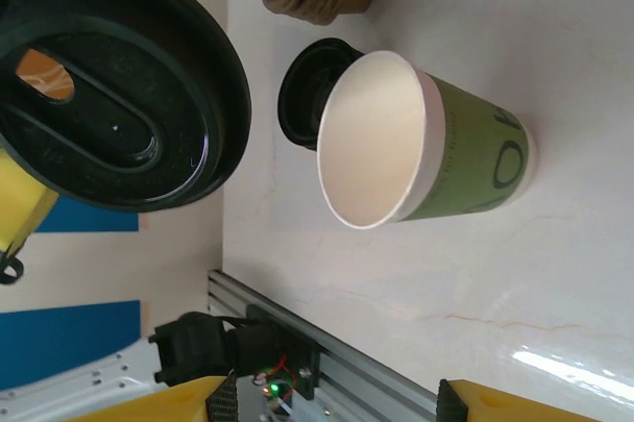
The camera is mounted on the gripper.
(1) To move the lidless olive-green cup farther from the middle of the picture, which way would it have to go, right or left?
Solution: right
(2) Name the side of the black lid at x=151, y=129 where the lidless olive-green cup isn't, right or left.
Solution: left
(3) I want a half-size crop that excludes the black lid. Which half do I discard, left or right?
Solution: left
